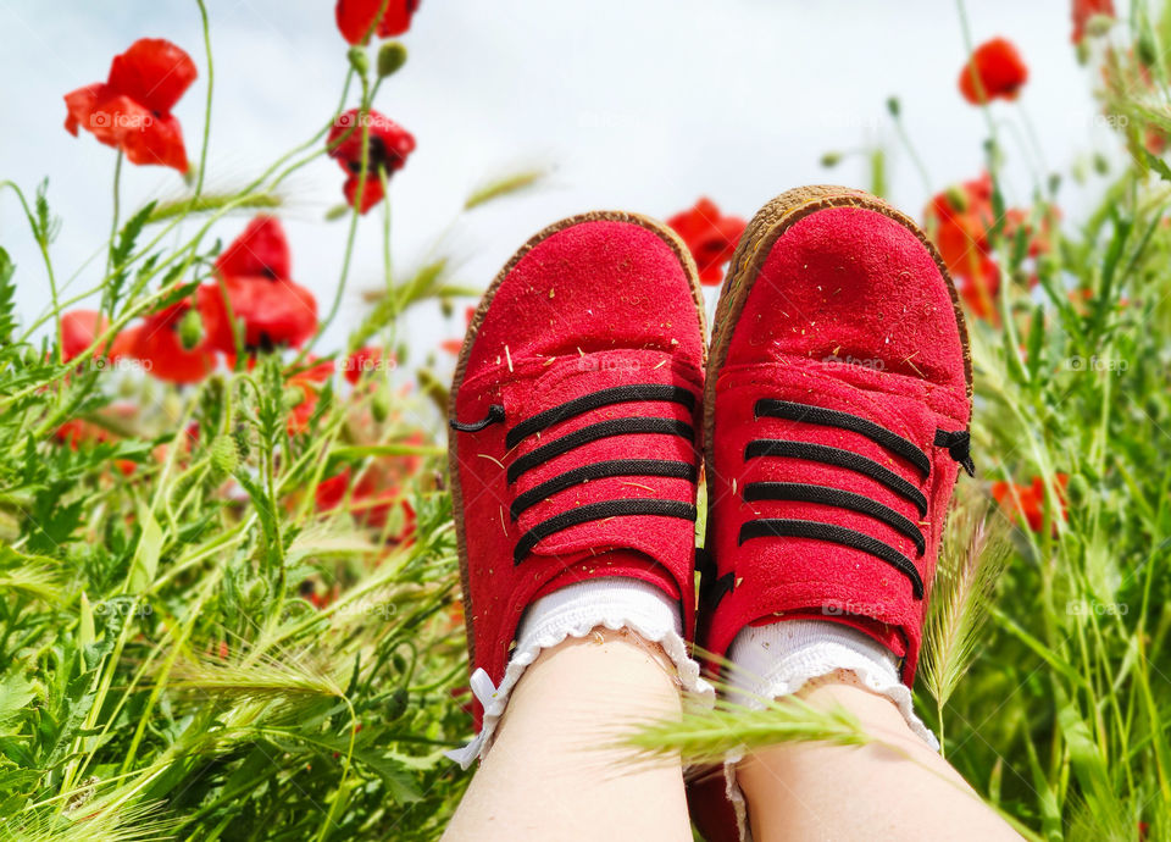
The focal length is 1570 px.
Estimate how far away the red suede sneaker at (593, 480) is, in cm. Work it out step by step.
Edges: (499, 271), (499, 686)
Physical size across the line of sight ≈ 14.0 cm
Size in the image = 686 - 271 = 415 px
Distance from the camera = focal length · physical size / size in the image = 1570 · 14.0 / 415 = 53.0 cm
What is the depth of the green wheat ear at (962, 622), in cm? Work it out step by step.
Edges: (998, 507), (939, 741)
Physical size across the line of sight ≈ 7.2 cm
Size in the image = √((998 - 939)² + (741 - 507)²) = 241 px
Distance from the camera = focal length · physical size / size in the image = 1570 · 7.2 / 241 = 46.9 cm
